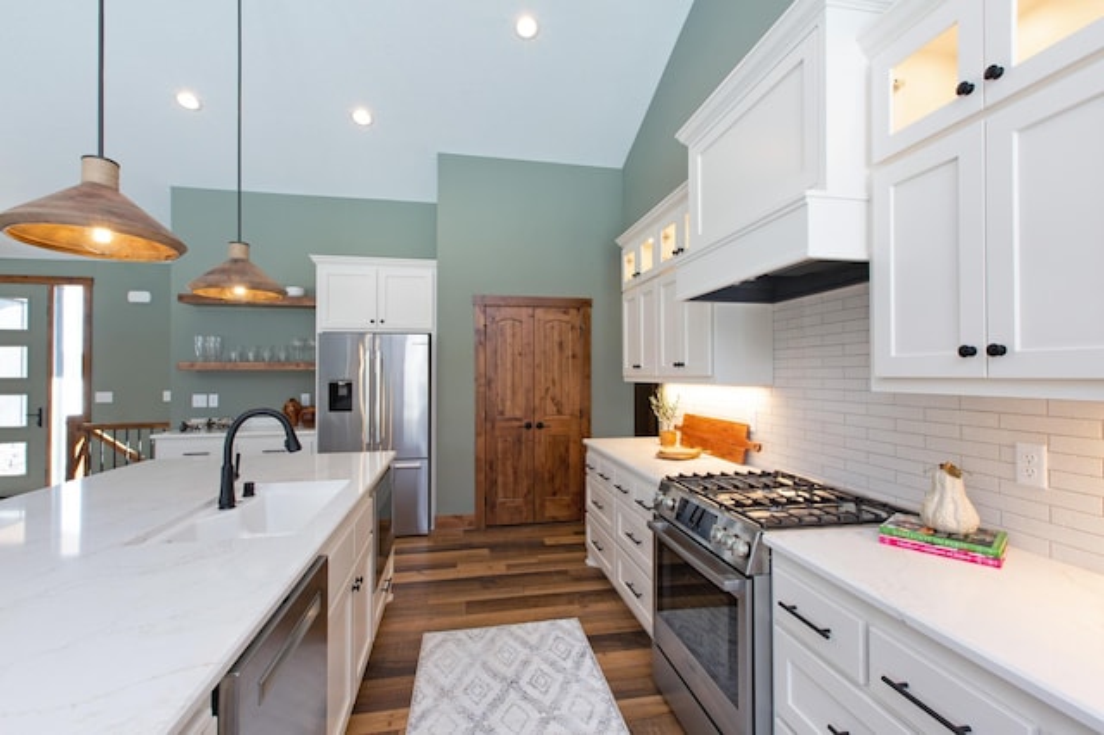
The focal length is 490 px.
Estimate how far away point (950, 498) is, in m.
1.41
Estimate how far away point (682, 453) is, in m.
2.84
